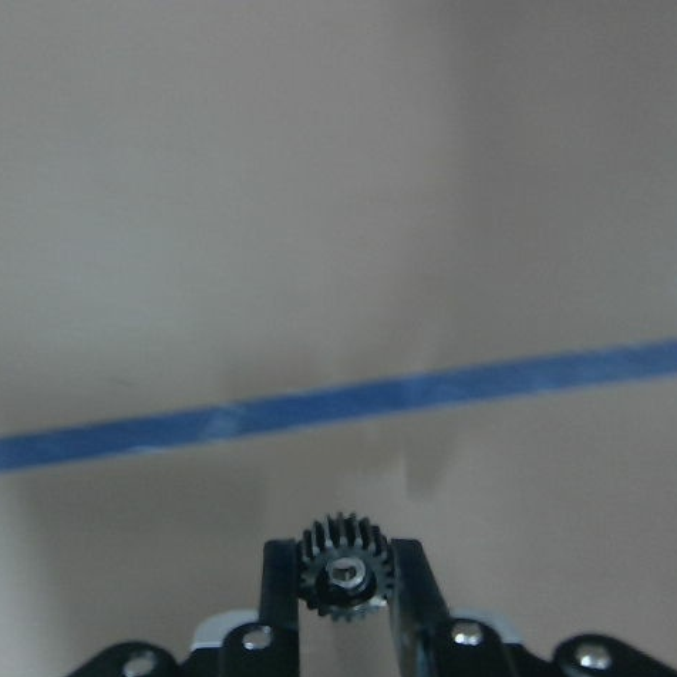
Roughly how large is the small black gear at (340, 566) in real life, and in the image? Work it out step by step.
Physical span ≈ 2.0 cm
Edges: (301, 568), (393, 565)
Span in the image = √((393 − 301)² + (568 − 565)²) = 92 px
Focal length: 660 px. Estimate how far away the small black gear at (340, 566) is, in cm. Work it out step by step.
Distance = focal length × physical span / span in the image = 660 × 2.0 / 92 = 14.3 cm
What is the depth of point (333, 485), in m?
0.208
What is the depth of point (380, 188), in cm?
18.9
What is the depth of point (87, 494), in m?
0.209
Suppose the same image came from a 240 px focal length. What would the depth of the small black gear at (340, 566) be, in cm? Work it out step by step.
Distance = focal length × physical span / span in the image = 240 × 2.0 / 92 = 5.2 cm
